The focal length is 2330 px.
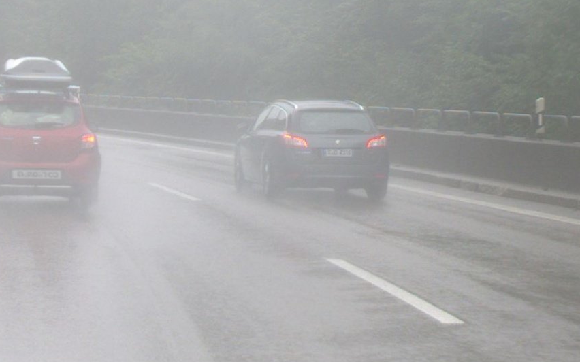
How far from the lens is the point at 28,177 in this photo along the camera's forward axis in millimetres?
28539

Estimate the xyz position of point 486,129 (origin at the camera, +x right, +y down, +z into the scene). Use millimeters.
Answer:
(5411, -1417, 64469)

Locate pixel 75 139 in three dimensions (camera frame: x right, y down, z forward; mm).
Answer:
(-2643, -505, 28674)

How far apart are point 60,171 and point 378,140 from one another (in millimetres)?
5859

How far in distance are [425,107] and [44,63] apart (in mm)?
42668

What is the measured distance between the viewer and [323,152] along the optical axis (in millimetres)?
32732

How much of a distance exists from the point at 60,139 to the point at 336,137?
211 inches

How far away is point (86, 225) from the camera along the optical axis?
94.3 feet

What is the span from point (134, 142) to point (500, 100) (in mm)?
30661

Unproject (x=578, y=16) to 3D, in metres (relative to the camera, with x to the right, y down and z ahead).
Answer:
(6.35, -3.60, 51.54)

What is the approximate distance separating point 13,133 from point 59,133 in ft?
1.87

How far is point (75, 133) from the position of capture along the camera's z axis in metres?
28.7

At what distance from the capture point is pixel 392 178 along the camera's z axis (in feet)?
108

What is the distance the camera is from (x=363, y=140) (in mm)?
32735

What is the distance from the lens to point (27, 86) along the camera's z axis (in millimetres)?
29393

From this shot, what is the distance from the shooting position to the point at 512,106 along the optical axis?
193 ft

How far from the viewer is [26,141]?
28510 millimetres
